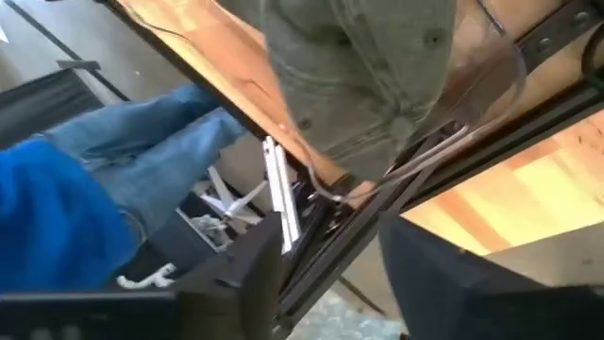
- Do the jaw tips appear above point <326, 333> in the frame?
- yes
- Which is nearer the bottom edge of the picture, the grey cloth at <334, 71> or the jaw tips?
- the jaw tips
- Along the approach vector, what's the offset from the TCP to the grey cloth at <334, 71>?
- 11.0 cm
